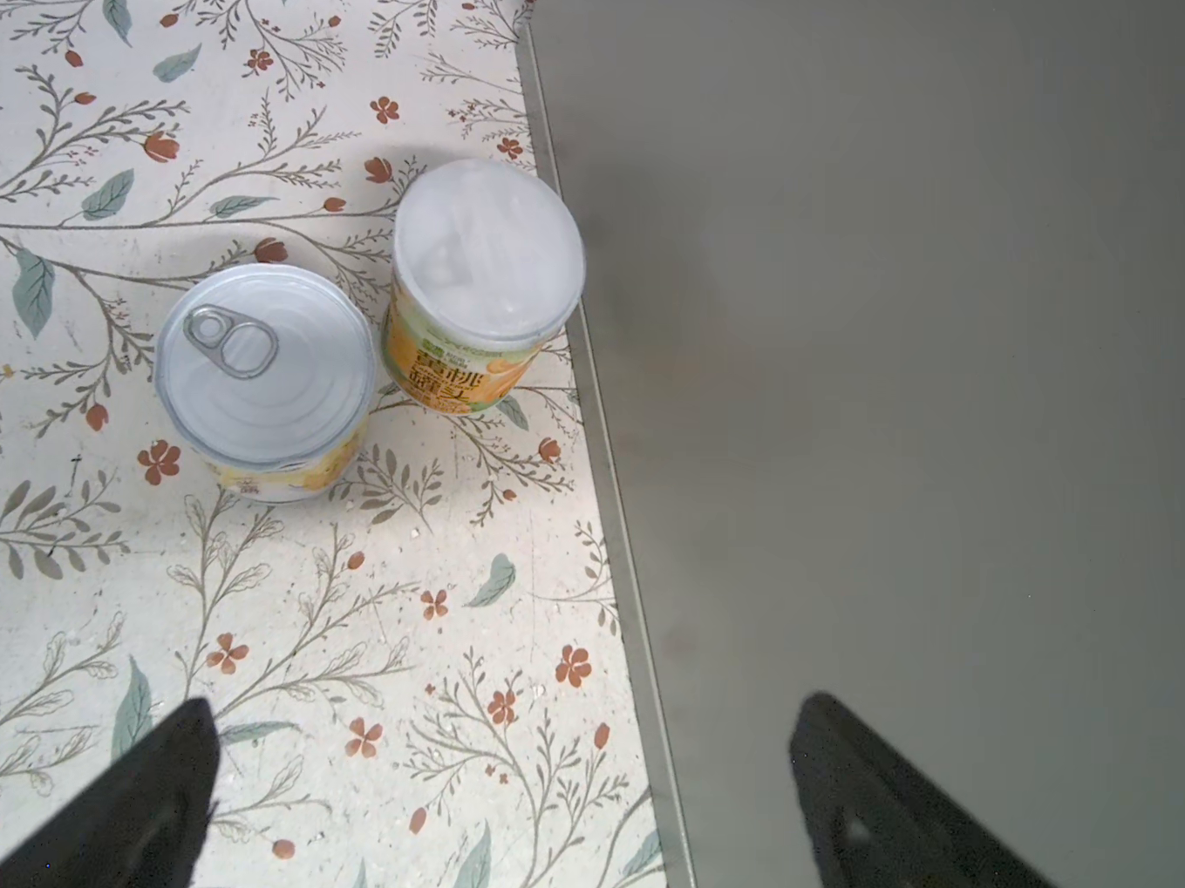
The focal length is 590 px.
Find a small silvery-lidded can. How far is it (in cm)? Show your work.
Location: (263, 344)
Opposite edges: (192, 446), (355, 306)
Size in pixels = sqrt((355 - 192)^2 + (446 - 306)^2) = 215 px
True size ≈ 7.3 cm
Distance from the camera = focal length * true size / size in pixels = 590 * 7.3 / 215 = 20.0 cm
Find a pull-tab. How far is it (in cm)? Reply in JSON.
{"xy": [211, 322], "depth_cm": 21.2}
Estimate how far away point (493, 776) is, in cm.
24.3
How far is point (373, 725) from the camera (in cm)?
23.8
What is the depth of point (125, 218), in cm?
27.7
